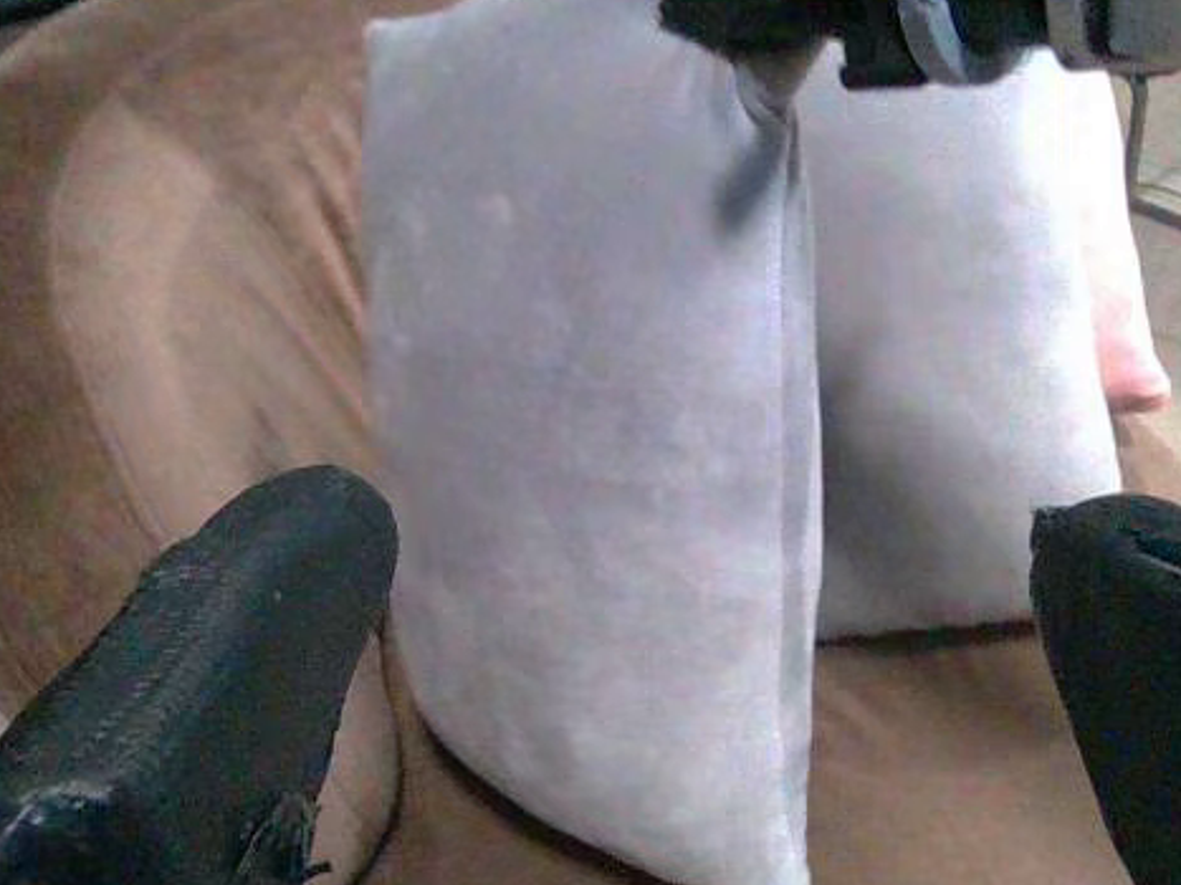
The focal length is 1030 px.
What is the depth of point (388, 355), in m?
0.459
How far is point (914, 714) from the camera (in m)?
0.583
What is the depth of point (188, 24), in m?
0.595
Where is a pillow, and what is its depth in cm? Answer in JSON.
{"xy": [590, 226], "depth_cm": 39.8}
